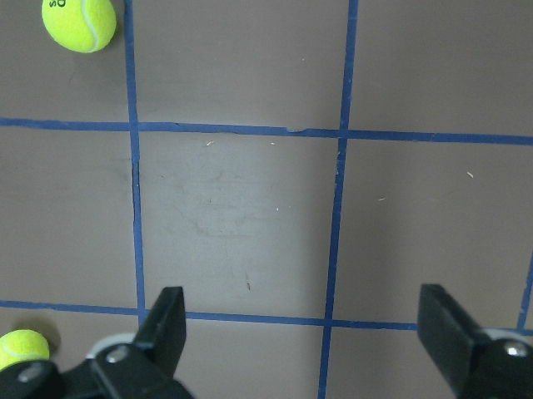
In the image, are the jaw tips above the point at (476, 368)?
Yes
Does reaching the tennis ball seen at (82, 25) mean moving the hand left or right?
Left
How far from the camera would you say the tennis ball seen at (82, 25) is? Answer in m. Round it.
0.36 m
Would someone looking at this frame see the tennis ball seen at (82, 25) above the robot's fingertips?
Yes
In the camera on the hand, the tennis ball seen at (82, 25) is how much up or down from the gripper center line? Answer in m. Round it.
0.15 m up
